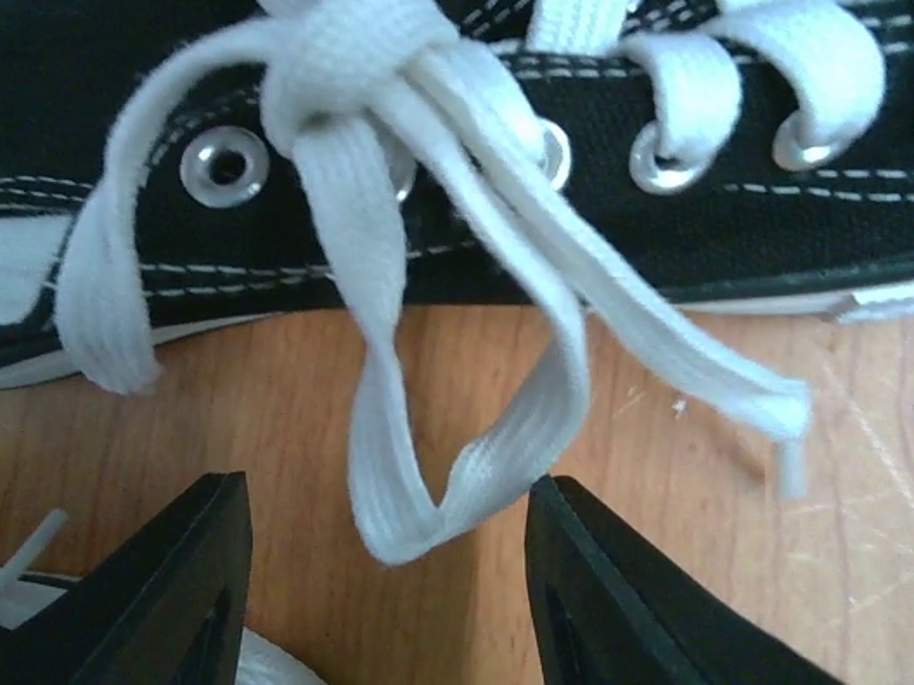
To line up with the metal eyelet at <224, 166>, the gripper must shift left.
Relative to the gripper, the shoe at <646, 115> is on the right.
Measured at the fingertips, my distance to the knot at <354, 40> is 2.6 in.
